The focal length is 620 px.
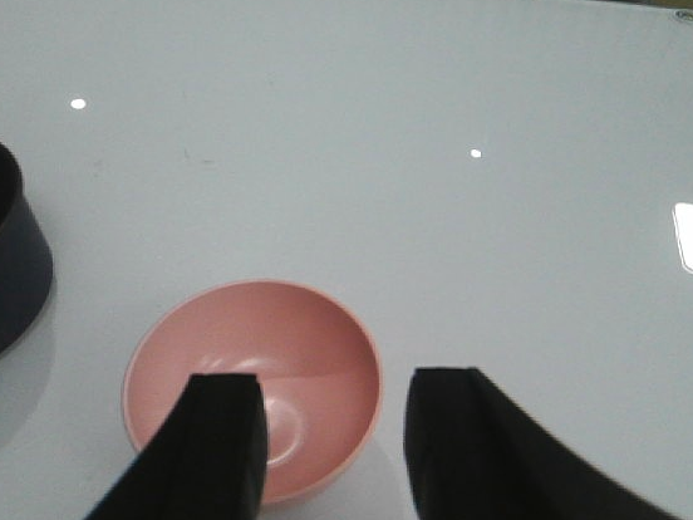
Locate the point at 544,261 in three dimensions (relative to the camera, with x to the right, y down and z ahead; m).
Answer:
(0.145, 0.001, 0.463)

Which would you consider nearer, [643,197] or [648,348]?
[648,348]

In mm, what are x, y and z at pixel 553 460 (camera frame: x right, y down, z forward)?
(27, 26, 83)

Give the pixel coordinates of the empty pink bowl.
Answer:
(313, 395)

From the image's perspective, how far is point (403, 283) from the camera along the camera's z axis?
1.455 ft

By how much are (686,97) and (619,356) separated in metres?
0.34

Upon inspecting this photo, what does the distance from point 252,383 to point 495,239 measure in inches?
15.54

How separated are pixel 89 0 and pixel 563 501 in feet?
2.65

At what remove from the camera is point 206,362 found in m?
0.36

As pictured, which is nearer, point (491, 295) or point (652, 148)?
point (491, 295)

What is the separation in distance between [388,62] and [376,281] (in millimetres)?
305

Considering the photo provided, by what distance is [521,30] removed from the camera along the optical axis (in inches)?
27.46

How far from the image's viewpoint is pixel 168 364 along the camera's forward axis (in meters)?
0.34

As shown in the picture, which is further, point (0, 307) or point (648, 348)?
point (648, 348)

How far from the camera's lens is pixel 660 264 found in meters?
0.46

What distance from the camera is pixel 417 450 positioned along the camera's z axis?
10.2 cm

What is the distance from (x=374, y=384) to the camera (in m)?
0.32

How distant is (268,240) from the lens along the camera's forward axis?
0.47 metres
